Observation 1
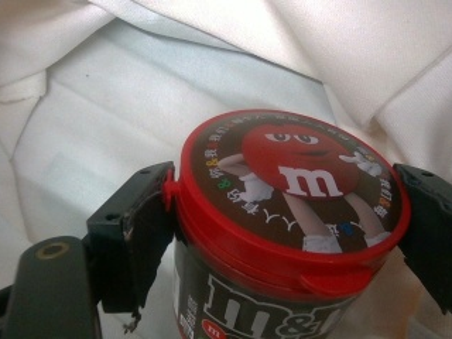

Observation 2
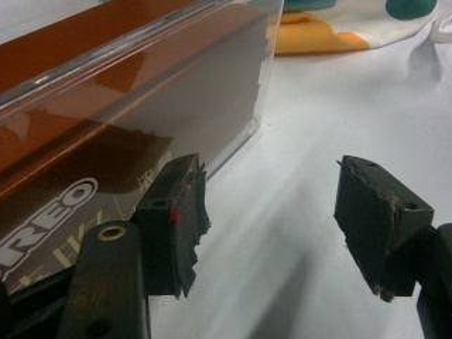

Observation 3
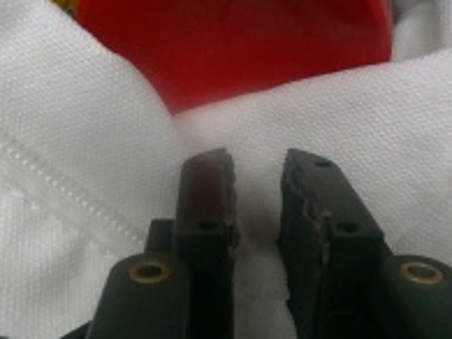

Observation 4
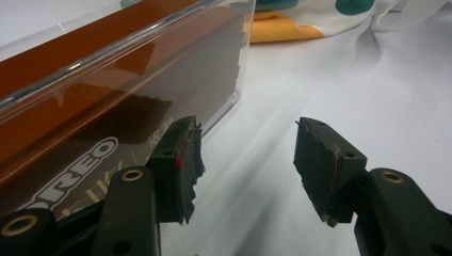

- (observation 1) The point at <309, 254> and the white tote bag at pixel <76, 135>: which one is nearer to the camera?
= point at <309, 254>
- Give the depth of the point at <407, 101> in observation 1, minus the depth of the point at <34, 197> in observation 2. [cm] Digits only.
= 4.6
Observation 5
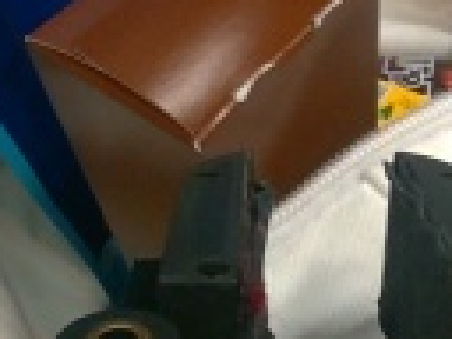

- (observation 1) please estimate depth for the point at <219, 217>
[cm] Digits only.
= 6.8
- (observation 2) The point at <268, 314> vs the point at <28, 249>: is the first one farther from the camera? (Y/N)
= Y
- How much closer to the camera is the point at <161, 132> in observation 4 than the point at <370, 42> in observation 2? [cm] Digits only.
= 12.2
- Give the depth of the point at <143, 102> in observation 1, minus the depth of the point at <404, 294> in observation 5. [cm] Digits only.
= 7.7
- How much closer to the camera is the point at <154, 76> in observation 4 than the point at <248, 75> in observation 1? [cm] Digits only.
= 9.0
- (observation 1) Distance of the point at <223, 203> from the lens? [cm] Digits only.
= 7.1
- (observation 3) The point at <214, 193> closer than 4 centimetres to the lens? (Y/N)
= N
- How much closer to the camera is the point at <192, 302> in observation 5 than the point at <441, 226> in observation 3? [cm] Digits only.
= 2.4
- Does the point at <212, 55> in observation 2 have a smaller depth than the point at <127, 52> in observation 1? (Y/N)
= Y
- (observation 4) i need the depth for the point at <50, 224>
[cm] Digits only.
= 5.1
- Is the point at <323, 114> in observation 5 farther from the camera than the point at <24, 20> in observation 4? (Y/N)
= N
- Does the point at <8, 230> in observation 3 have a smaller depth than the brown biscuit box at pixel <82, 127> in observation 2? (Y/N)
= N
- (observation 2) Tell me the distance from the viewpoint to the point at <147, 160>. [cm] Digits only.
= 9.6
